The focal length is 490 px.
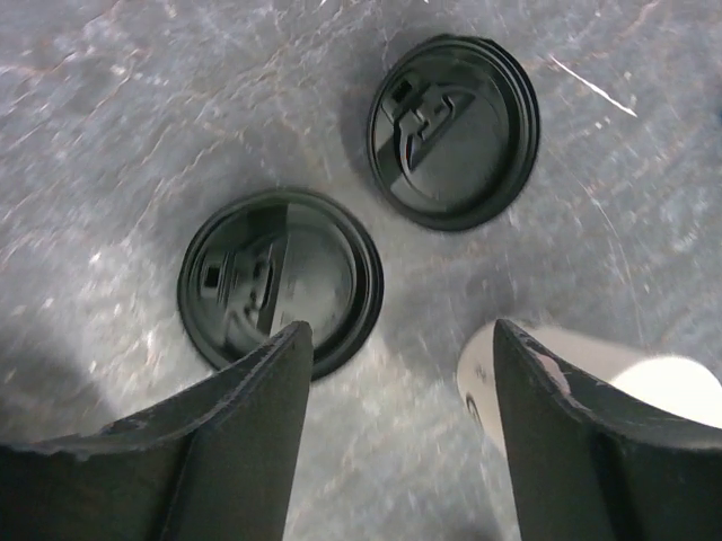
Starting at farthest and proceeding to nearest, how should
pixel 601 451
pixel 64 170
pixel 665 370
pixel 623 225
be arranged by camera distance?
pixel 623 225, pixel 64 170, pixel 665 370, pixel 601 451

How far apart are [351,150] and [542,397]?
175 millimetres

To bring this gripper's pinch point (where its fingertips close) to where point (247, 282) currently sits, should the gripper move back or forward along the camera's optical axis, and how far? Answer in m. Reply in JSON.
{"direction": "forward", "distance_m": 0.079}

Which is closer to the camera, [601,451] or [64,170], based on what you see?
[601,451]

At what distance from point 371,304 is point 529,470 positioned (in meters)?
0.147

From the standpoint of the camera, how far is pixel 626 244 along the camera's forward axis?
292 mm

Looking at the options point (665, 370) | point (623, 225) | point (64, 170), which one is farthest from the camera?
point (623, 225)

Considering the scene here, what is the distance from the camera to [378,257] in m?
0.233

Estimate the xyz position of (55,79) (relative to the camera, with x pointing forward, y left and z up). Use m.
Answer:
(0.205, 0.121, 0.076)

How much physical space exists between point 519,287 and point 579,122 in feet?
0.332

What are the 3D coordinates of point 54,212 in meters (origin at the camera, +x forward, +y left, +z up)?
(0.213, 0.126, 0.024)

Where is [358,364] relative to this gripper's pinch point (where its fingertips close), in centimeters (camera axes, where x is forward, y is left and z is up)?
(11.0, 1.3, -3.1)

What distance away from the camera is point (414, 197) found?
9.79 inches

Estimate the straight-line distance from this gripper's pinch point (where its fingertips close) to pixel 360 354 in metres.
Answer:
0.113

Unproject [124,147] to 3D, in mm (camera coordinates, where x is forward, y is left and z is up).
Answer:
(215, 99, 52)

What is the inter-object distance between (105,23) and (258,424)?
0.190 metres

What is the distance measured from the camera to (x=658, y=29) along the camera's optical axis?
272mm

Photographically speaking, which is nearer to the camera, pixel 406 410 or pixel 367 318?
pixel 367 318

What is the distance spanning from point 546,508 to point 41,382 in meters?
0.219

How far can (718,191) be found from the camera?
30.5 centimetres

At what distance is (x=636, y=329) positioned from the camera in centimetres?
30.6

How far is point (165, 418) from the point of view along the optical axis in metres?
0.083

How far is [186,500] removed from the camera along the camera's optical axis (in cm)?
6.5

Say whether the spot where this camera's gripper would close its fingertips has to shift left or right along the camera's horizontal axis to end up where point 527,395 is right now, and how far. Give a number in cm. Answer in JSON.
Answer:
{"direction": "right", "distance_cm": 2.3}

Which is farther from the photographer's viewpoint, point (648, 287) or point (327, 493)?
point (648, 287)

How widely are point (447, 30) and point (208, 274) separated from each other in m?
0.166

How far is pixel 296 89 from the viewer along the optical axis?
228 mm
